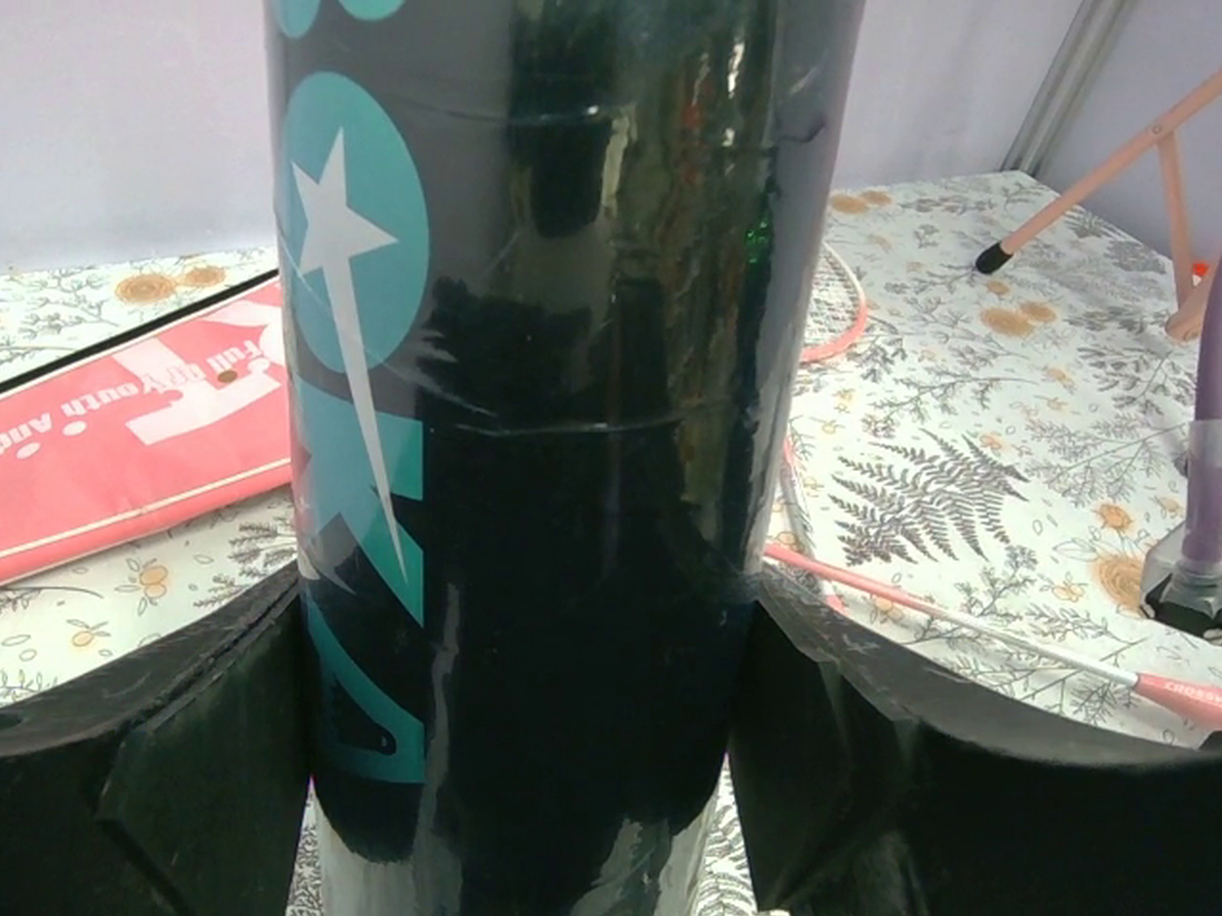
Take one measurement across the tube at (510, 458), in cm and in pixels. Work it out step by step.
Real size ≈ 5.6 cm
Endpoints: (295, 458), (777, 458)
Size in pixels = 777 − 295 = 482 px
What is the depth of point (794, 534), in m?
0.459
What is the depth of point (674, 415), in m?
0.083
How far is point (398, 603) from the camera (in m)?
0.092
